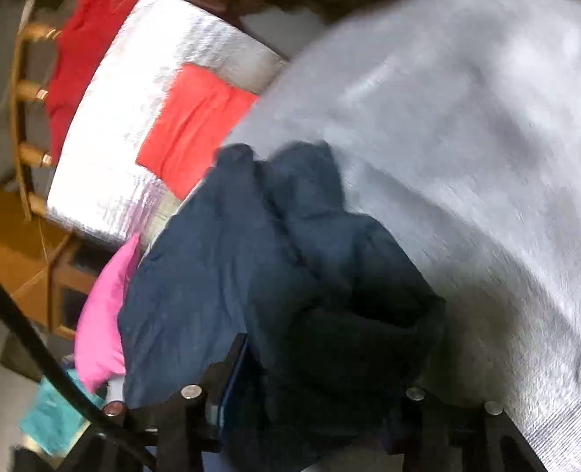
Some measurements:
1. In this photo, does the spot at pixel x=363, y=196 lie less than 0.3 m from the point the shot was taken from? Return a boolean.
true
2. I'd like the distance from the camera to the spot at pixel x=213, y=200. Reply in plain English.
Looks like 0.246 m.
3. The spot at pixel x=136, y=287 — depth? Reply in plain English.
It's roughly 0.283 m from the lens.
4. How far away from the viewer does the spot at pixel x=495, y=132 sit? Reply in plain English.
It's 0.089 m away.
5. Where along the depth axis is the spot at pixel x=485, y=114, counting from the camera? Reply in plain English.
0.097 m from the camera.
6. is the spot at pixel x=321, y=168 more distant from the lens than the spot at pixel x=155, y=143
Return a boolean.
false
